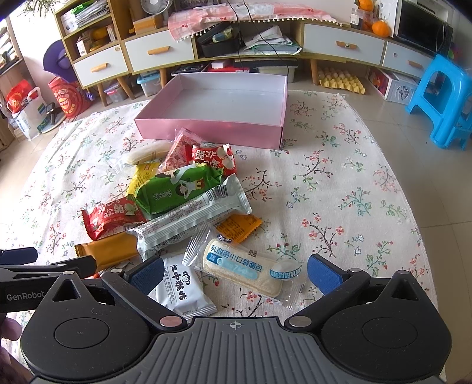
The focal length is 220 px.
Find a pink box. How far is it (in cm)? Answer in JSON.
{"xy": [236, 108], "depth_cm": 40.5}
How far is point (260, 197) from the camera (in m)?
0.282
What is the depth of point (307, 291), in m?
0.209
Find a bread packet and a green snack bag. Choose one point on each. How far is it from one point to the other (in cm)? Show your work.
Bread packet: at (212, 253), depth ≈ 21.6 cm
Green snack bag: at (171, 188), depth ≈ 23.7 cm
Gap in the image plane ≈ 8.2 cm
Depth gap = 23.7 - 21.6 = 2.1 cm
Total distance = √(gap in the image plane² + depth gap²) = √(8.2² + 2.1²) = 8.5 cm
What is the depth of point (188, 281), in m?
0.212
